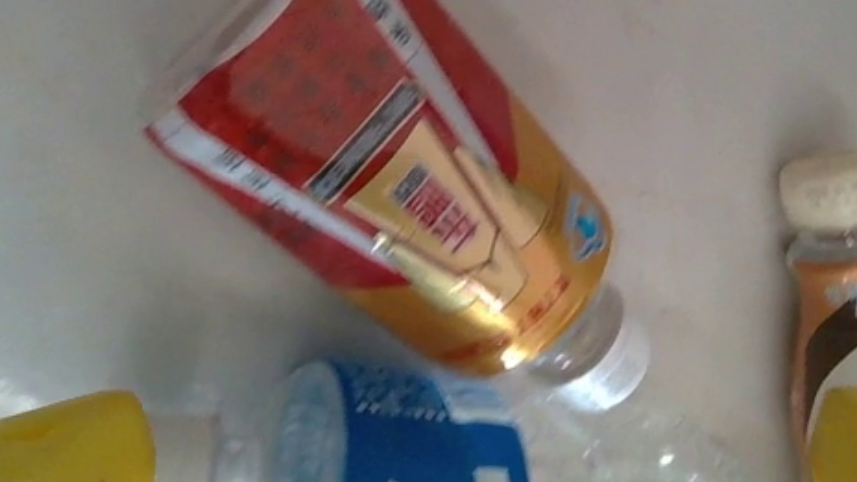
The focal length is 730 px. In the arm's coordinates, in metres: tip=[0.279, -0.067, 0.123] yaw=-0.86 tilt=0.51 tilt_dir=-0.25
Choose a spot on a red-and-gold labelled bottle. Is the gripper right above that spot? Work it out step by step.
Red-and-gold labelled bottle: at (394, 159)
Going straight down, the gripper lands at: (361, 294)
Error right in the image ≈ 0.005 m
Error up in the image ≈ 0.029 m
Image right, in the arm's axes = (cos(yaw), sin(yaw)) = (cos(-0.86), sin(-0.86)) = (0.652, -0.758)
Image up, in the arm's axes = (-sin(yaw), cos(yaw)) = (0.758, 0.652)
Move = error right × image right + error up × image up = 0.005 × (0.652, -0.758) + 0.029 × (0.758, 0.652) = (0.025, 0.015) m
Target = tip + move = (0.279, -0.067) + (0.025, 0.015) = (0.304, -0.052) m
Length of the move = √(0.025² + 0.015²) = 0.029 m
Lined up (within 0.02 m)? 0.029 ≥ 0.02, so no
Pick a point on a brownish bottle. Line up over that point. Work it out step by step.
Brownish bottle: at (852, 289)
Going straight down, the gripper lands at: (361, 294)
Error right in the image ≈ 0.160 m
Error up in the image ≈ -0.030 m
Image right, in the arm's axes = (cos(yaw), sin(yaw)) = (cos(-0.86), sin(-0.86)) = (0.652, -0.758)
Image up, in the arm's axes = (-sin(yaw), cos(yaw)) = (0.758, 0.652)
Move = error right × image right + error up × image up = 0.160 × (0.652, -0.758) + (-0.030) × (0.758, 0.652) = (0.082, -0.141) m
Target = tip + move = (0.279, -0.067) + (0.082, -0.141) = (0.361, -0.208) m
Length of the move = √(0.082² + (-0.141)²) = 0.163 m
Lined up already (within 0.02 m)? 0.163 ≥ 0.02, so no
